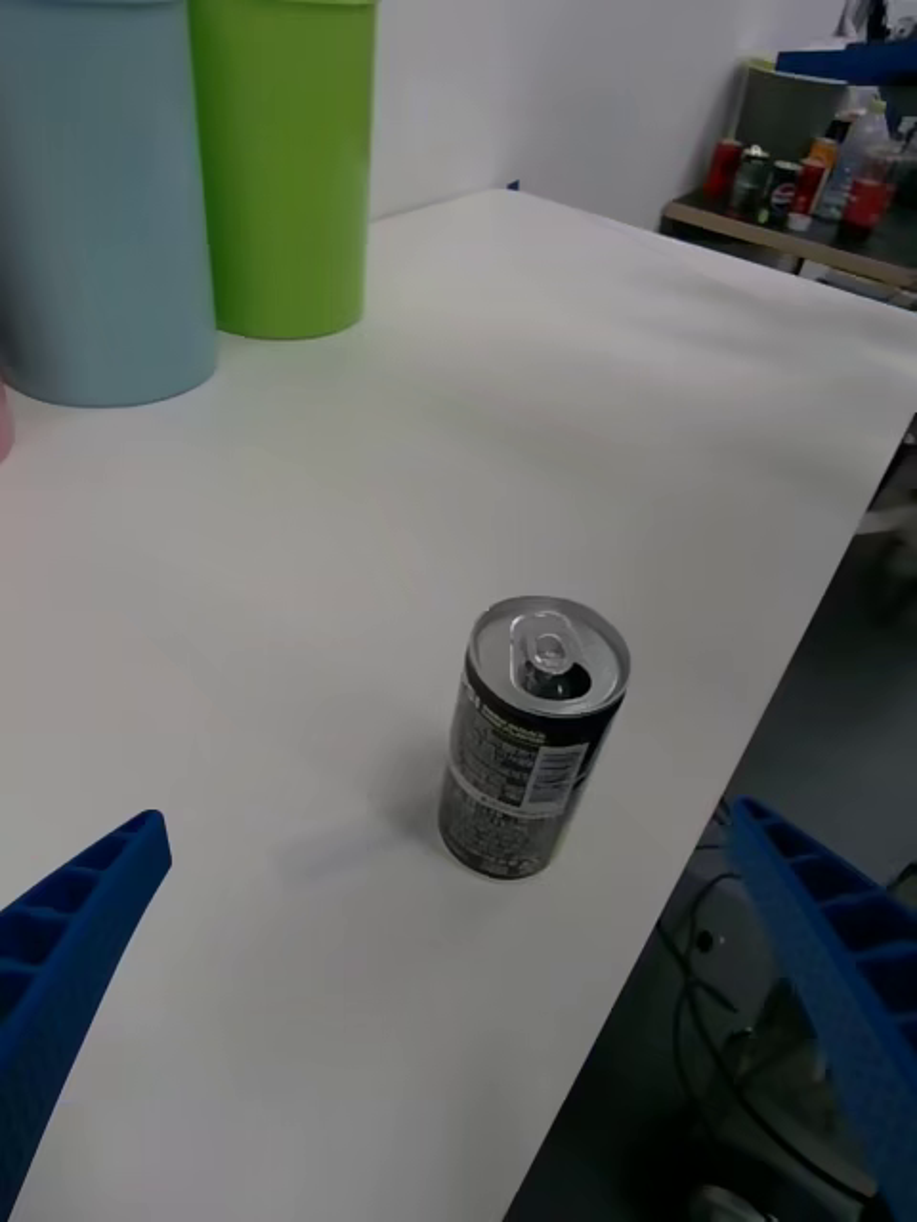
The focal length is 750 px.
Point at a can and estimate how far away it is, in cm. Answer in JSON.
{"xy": [533, 707], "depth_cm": 22.5}
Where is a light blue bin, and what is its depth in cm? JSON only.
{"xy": [104, 243], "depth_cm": 44.0}
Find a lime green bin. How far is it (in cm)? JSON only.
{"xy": [285, 117], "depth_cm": 50.4}
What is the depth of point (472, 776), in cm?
25.5
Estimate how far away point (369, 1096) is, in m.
0.230
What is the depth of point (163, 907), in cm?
26.6
